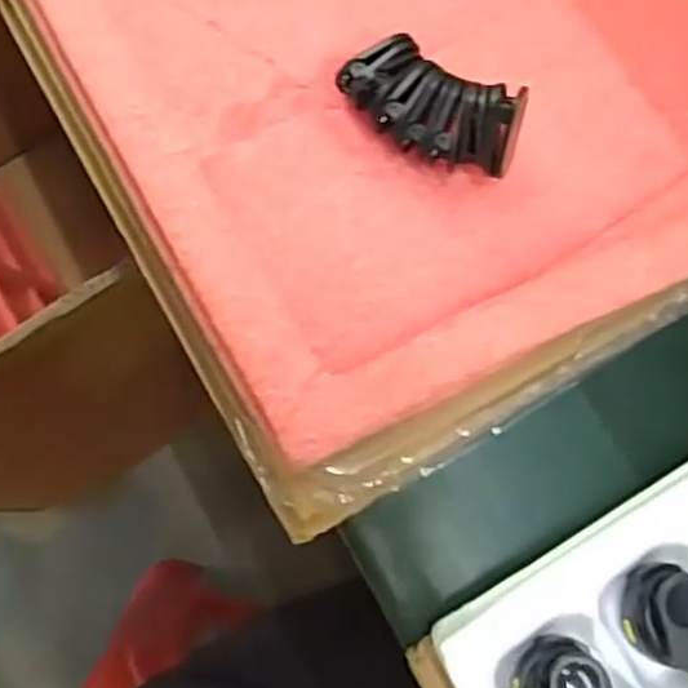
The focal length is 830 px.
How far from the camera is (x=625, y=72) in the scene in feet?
0.920

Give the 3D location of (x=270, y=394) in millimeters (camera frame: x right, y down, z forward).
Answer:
(-21, 13, 238)

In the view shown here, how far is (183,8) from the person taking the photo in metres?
0.271

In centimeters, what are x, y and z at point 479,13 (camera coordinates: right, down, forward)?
(4.7, -11.7, 28.1)

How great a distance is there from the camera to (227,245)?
0.245 m

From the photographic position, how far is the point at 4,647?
1022 millimetres

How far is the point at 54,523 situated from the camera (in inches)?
41.24

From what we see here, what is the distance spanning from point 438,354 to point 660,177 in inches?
3.88

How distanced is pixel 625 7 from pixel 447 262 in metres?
0.115

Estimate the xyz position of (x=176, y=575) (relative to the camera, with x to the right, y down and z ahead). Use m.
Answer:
(-0.196, 0.258, 0.986)

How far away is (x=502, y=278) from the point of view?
26.2 centimetres

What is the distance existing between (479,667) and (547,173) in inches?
6.30

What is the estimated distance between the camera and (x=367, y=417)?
24.0 centimetres

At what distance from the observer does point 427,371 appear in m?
0.244

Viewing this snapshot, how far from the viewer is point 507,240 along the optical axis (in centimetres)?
26.6
